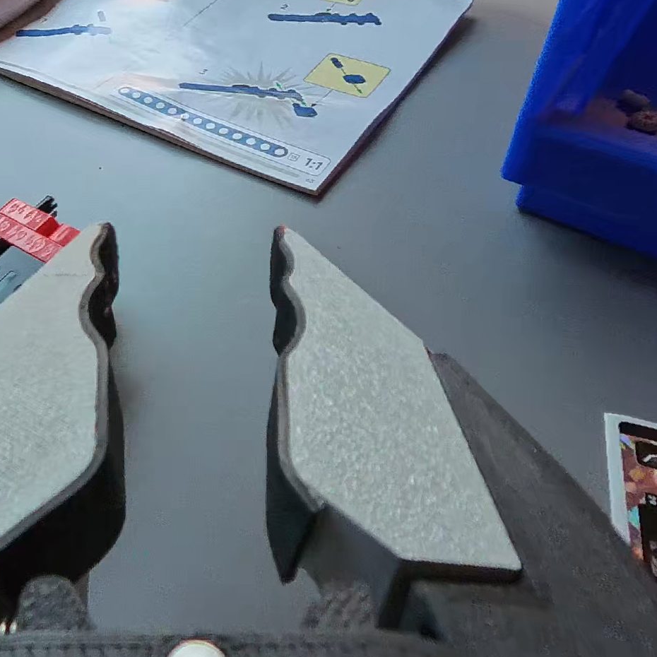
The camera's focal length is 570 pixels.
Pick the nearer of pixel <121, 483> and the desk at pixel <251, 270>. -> pixel <121, 483>
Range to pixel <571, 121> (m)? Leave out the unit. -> 0.212
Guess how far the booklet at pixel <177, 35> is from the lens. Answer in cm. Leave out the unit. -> 32.4
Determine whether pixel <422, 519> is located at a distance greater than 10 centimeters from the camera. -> no
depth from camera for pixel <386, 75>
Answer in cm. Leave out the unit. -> 31.2
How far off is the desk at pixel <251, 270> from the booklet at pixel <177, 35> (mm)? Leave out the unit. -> 191
